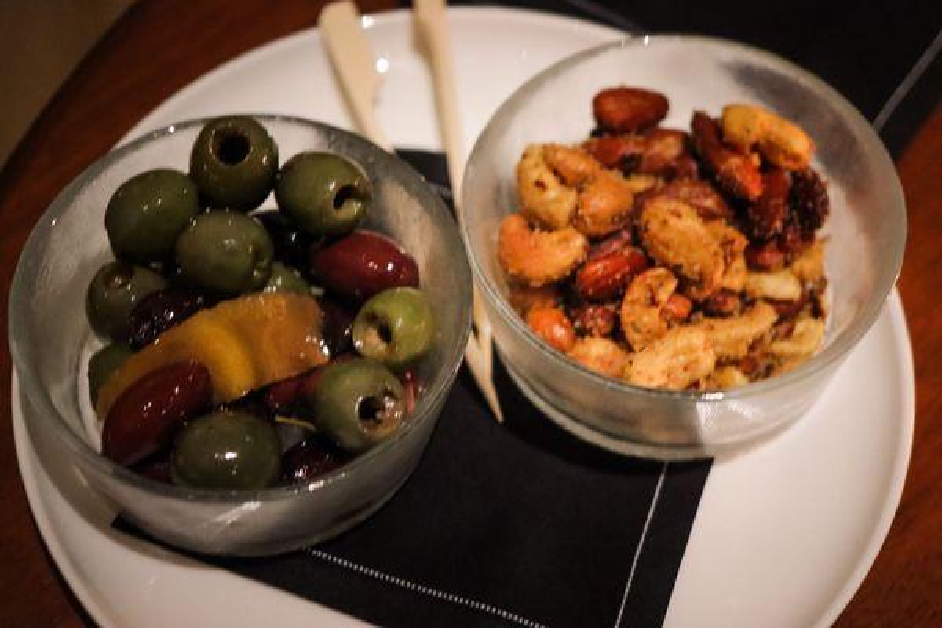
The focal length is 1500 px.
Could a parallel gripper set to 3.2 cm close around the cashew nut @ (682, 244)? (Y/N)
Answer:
Y
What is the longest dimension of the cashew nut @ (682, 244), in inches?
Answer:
1.0 in
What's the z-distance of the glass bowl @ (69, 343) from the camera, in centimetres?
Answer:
33.0 cm
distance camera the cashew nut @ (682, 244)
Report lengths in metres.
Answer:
0.332 m
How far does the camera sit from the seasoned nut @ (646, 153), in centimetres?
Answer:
35.6 cm
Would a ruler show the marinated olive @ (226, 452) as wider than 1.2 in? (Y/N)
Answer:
N
